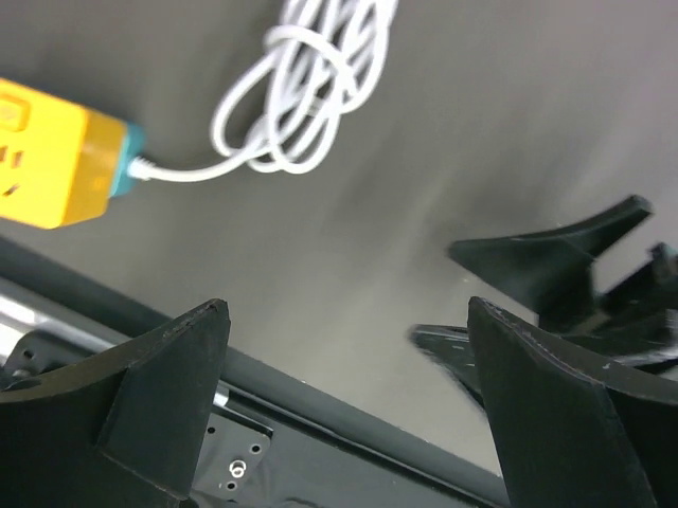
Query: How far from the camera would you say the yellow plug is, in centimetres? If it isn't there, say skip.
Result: 19
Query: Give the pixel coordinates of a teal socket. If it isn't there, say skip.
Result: (122, 184)
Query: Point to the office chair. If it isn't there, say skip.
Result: skip
